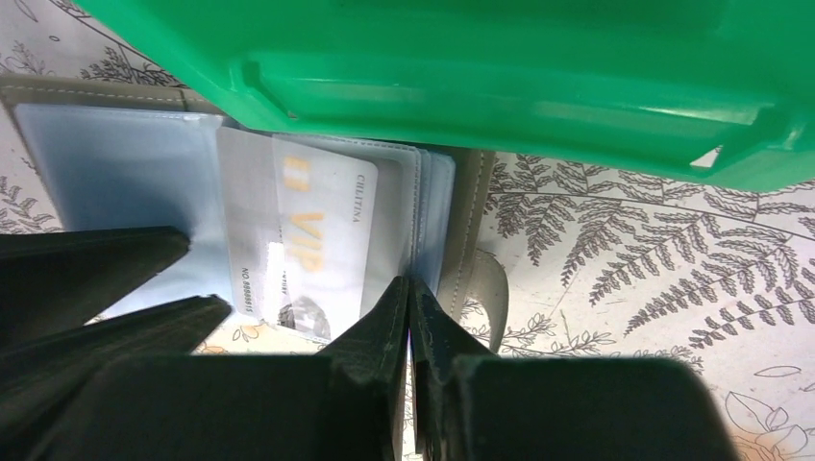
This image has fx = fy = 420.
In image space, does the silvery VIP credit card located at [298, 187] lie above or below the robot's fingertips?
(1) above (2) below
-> (1)
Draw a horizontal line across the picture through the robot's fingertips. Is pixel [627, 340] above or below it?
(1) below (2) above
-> (1)
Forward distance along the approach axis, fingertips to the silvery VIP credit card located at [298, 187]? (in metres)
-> 0.017 metres
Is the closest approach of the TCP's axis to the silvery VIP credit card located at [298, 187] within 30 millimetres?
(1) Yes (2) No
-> (2)
